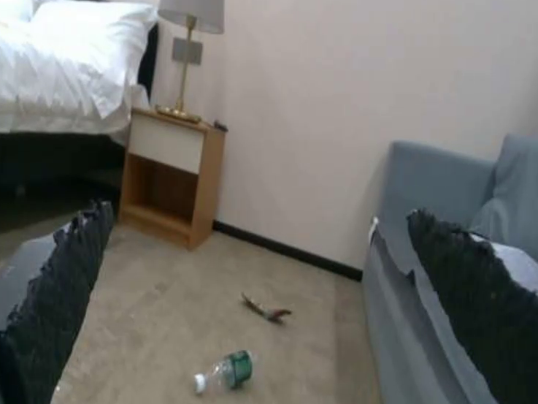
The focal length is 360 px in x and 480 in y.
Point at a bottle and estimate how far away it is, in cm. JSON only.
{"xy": [227, 371], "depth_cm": 89.6}
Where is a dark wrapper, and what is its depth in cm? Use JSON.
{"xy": [267, 310], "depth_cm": 126.3}
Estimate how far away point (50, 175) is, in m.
1.359
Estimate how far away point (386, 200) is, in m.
1.661
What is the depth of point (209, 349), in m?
1.027
